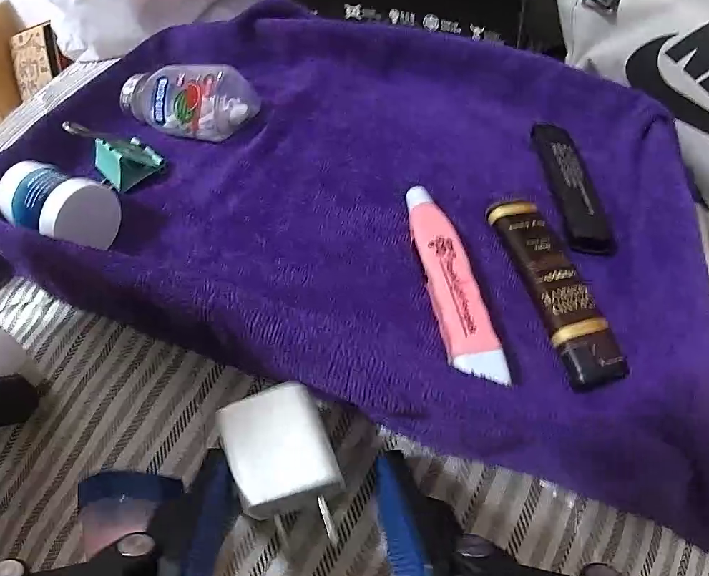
Please report the distance between the lens and the spot at column 459, row 229. Use centimeters. Leave out the unit.
17.0
Say the depth of the spot at column 174, row 378. Use centimeters. Leave out the unit.
14.1
From this vantage point, how far off is the spot at column 307, row 336? Use centimeters. Leave out the unit.
10.6
In this picture, how far from the camera is the spot at column 554, row 80? Use centimeters. Leave out the unit.
20.6
Camera distance of the spot at column 522, row 67? Use centimeters. Leave out the unit.
21.0
Depth reading at the spot at column 501, row 154? Use centimeters. Leave out the unit.
20.0
How far is it from the spot at column 307, row 336 over to the spot at column 554, row 80? Use centimeters. Leave out the unit.
20.4
